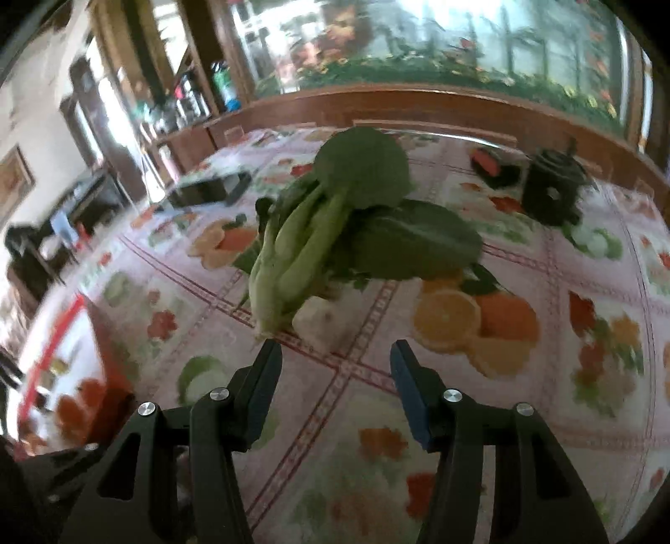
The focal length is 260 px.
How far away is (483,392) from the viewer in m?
0.11

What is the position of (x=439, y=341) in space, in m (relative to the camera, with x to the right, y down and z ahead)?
(0.062, 0.037, 0.139)

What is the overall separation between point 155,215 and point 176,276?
183mm

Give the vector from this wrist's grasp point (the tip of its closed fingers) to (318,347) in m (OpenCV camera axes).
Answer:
(-0.010, 0.004, 0.019)

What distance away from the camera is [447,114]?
2.399 feet

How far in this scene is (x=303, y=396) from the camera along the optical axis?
13.3cm

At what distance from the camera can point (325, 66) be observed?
815mm

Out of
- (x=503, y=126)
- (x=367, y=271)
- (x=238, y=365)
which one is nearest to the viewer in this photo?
(x=238, y=365)

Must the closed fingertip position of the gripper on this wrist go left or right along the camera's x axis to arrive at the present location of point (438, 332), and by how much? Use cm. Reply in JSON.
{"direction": "right", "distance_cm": 6.1}

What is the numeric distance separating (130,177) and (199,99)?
2.34m

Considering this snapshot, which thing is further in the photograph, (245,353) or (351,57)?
(351,57)

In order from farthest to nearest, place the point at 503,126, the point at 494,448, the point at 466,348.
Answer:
the point at 503,126 → the point at 466,348 → the point at 494,448

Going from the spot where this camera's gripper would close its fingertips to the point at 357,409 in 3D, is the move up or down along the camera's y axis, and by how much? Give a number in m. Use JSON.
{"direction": "down", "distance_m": 0.032}

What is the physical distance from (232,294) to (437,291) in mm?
152

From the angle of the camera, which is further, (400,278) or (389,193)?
(389,193)

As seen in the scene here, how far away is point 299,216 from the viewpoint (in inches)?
6.90

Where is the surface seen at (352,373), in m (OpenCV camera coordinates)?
(0.011, 0.053, 0.137)

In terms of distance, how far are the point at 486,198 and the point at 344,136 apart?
15.0 cm

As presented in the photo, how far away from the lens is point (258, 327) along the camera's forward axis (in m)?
0.15

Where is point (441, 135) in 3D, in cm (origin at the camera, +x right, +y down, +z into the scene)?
(15.6, -20.6, 30.4)

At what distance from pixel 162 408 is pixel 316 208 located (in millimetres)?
187

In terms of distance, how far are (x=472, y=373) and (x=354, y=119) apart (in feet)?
3.49

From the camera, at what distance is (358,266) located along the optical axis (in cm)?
18.2

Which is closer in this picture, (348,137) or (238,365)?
(238,365)

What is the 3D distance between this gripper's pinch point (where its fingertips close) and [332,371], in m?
0.02

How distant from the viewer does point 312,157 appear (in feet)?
1.06

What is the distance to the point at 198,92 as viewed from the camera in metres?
1.15
